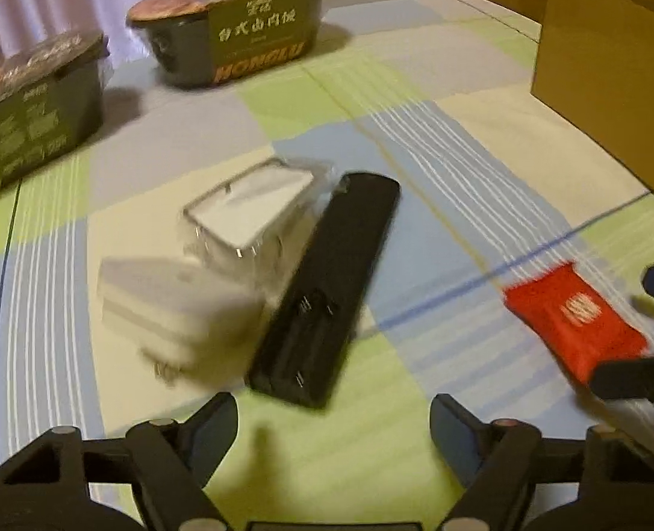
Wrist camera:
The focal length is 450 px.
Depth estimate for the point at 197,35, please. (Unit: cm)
34.0 cm
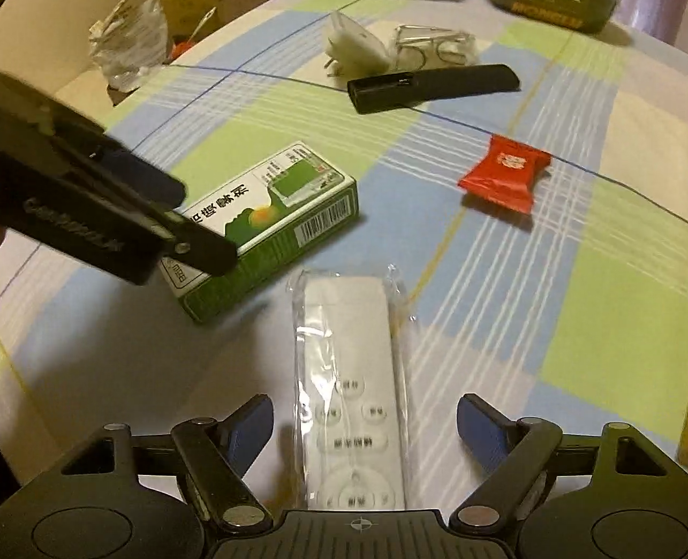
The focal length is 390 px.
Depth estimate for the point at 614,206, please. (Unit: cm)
22.5 cm
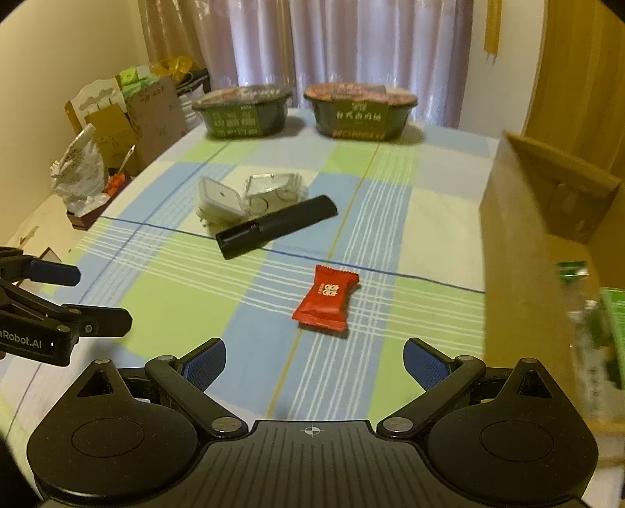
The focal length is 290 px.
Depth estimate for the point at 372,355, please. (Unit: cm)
24.0 cm
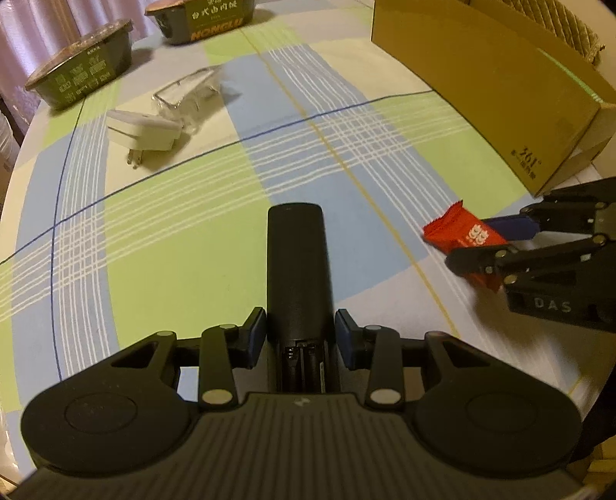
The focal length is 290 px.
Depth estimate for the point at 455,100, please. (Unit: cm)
27.0 cm
